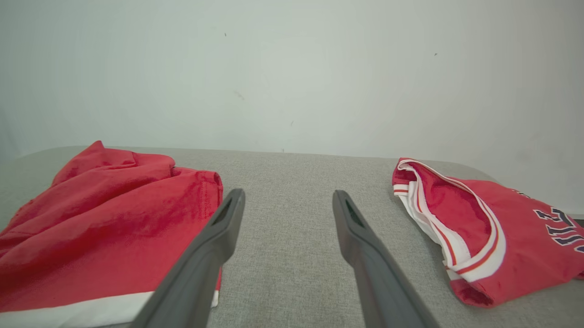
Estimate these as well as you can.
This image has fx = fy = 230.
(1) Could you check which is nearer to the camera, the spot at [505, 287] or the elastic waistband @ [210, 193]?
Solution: The spot at [505, 287].
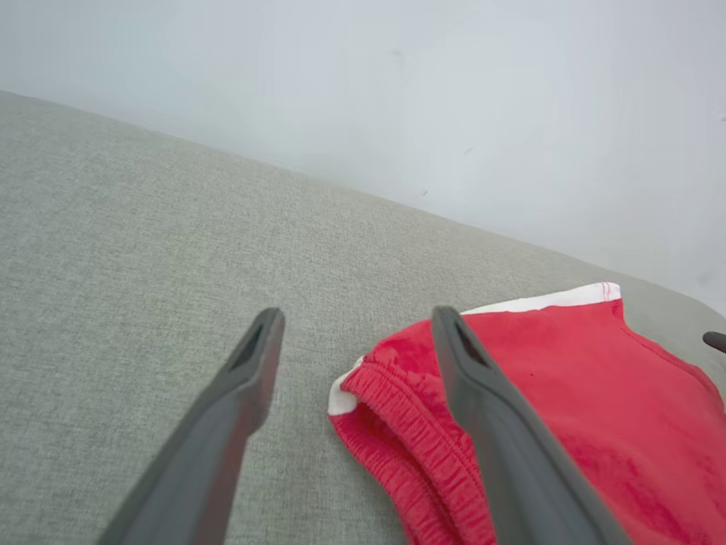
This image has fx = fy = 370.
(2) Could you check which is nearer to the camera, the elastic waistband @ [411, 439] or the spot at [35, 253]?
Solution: The elastic waistband @ [411, 439].
